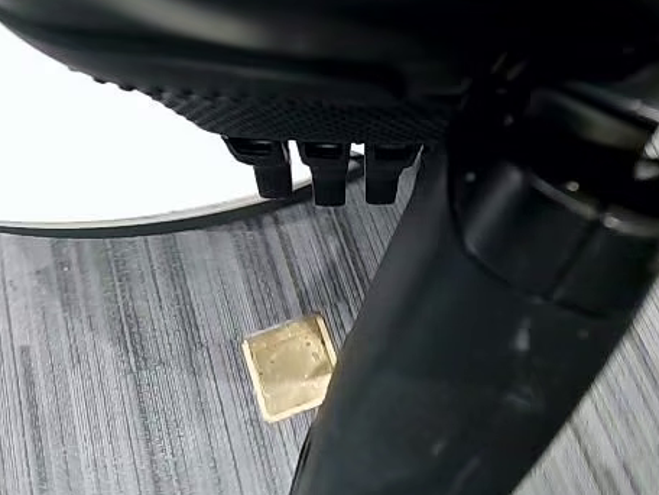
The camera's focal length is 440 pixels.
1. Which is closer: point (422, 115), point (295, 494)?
point (422, 115)
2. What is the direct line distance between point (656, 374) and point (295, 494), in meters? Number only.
0.643
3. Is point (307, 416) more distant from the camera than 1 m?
no
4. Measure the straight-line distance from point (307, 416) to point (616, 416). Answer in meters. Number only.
0.402
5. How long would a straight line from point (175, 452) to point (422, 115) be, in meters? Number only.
0.623
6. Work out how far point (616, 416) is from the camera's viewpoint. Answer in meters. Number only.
0.540
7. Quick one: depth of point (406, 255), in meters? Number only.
0.060
